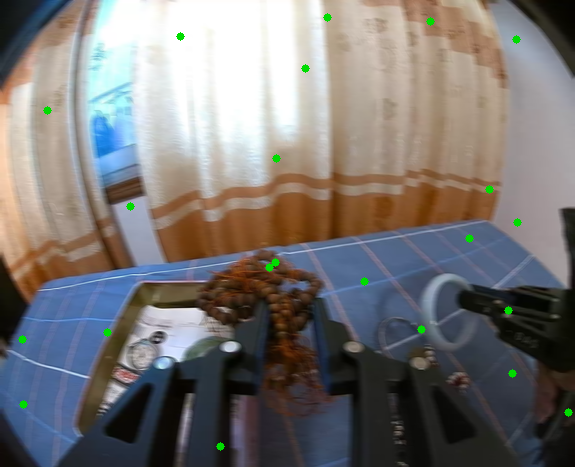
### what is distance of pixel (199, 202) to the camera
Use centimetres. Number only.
64.3

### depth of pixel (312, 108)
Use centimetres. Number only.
52.8

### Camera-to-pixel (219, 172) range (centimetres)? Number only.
53.4

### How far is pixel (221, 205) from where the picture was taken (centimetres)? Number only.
57.1

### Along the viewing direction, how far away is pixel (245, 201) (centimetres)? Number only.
60.9

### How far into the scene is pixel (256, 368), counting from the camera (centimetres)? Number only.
7.1

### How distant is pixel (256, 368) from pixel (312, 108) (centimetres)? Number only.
63.4

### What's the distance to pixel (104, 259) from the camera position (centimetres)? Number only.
51.4

